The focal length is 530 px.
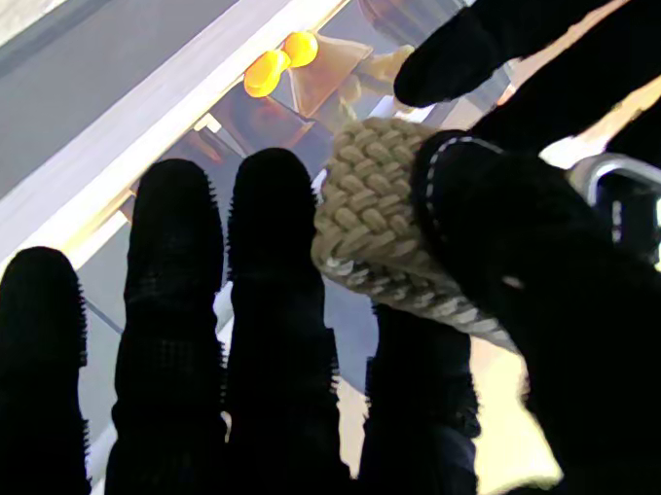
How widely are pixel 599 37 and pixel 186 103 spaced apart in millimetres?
332

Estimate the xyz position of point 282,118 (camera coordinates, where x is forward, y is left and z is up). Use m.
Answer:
(0.458, 0.043, 0.111)

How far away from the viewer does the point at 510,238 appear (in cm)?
8.1

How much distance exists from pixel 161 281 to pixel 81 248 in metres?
0.290

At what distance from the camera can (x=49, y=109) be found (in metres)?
0.369

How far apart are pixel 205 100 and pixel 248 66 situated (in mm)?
55

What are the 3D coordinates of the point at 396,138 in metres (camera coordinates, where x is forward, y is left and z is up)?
(0.102, -0.012, 0.020)

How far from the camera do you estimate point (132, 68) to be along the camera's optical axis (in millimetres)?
409

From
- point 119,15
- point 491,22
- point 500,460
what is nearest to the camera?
point 491,22

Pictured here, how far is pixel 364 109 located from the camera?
1.641ft

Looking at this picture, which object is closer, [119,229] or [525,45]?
[525,45]

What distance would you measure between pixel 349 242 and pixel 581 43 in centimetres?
10.6

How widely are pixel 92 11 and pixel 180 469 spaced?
0.428m

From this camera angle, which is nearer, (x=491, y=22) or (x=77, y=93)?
(x=491, y=22)

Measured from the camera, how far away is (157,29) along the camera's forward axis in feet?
1.409

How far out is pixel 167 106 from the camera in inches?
16.25

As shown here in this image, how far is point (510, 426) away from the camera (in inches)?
19.14

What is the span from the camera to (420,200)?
9.4cm

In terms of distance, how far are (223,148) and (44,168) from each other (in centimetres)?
13.7

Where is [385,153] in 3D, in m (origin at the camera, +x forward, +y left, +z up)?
(0.100, -0.010, 0.017)

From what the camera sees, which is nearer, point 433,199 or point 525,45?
point 433,199

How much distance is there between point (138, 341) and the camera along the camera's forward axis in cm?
9.6

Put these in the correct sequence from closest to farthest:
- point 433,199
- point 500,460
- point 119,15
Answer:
point 433,199
point 119,15
point 500,460
